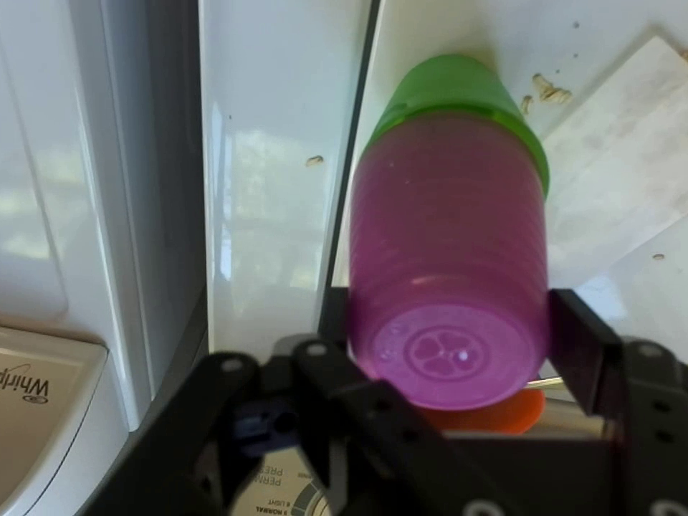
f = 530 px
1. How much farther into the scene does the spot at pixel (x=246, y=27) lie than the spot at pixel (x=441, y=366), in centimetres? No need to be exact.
11
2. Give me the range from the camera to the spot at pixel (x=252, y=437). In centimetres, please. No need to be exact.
11
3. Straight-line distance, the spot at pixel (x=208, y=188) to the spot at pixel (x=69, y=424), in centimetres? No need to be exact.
22
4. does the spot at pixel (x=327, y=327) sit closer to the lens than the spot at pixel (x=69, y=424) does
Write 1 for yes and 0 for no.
1
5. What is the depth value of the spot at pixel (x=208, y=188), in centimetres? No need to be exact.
32
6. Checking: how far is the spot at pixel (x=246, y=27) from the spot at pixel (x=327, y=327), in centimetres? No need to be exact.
19
